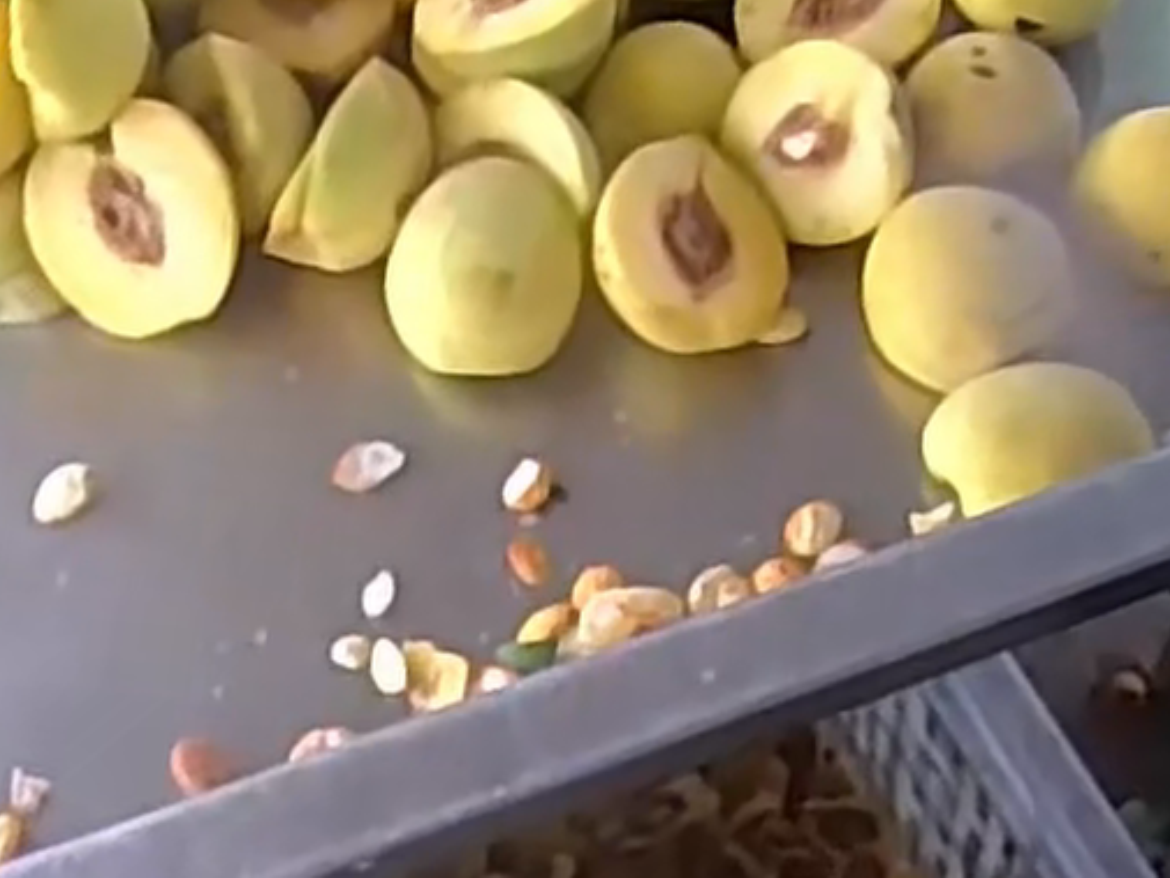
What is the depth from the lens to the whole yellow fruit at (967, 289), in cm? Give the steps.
Edges: (860, 289), (1075, 289)
True span across the line of sight ≈ 5.9 cm
Span in the image = 1075 − 860 = 215 px
Focal length ≈ 1780 px
Depth = focal length × true span / span in the image = 1780 × 5.9 / 215 = 48.8 cm
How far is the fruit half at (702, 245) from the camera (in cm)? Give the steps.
Edges: (690, 135), (690, 354)
True span across the line of sight ≈ 6.1 cm
Span in the image = 354 − 135 = 219 px
Depth = focal length × true span / span in the image = 1780 × 6.1 / 219 = 49.6 cm
